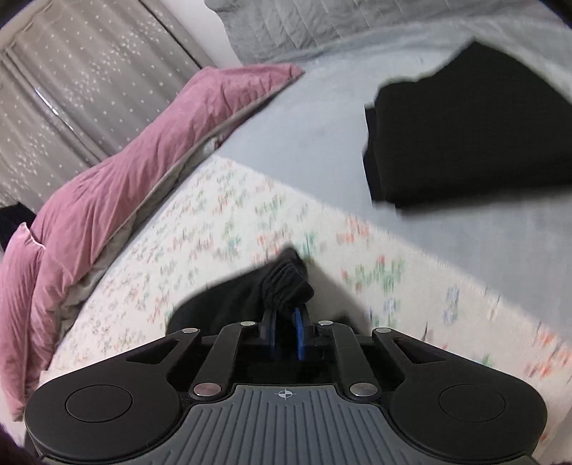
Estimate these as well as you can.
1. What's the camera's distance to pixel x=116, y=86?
About 66.9 inches
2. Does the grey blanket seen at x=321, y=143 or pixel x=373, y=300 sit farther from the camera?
The grey blanket seen at x=321, y=143
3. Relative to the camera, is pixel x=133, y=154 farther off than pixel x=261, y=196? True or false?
True
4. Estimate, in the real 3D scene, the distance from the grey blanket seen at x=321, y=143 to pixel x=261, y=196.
About 5.2 inches
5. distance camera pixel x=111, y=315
About 19.1 inches
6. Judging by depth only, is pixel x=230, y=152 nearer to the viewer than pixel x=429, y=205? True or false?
False
